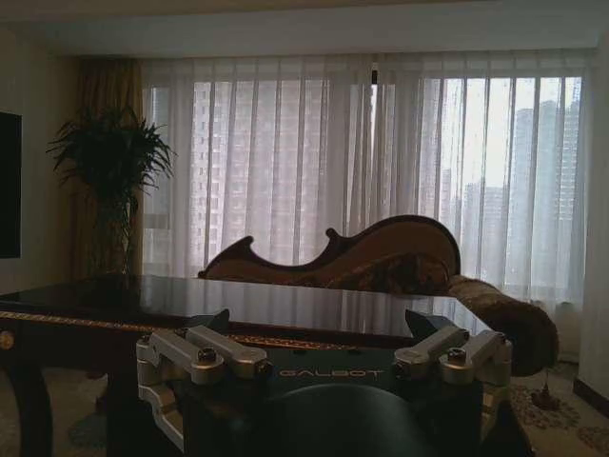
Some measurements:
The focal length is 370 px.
The tabletop near <114, 295> and point <290, 67>: which of them is farther from the lens?
A. the tabletop near <114, 295> B. point <290, 67>
B
Is point <584, 375> at a shallower depth than point <511, 56>?
A. No B. Yes
B
In this photo, does point <521, 387> lie less than 4 m from the point the shot was taken from?
A. No B. Yes
B
Work out whether point <304, 209> or point <72, 407> is the more distant one.
A. point <304, 209> B. point <72, 407>
A
I want to know how far point <355, 265> is from the camera.
A. 4.03 m B. 2.31 m C. 7.01 m
B
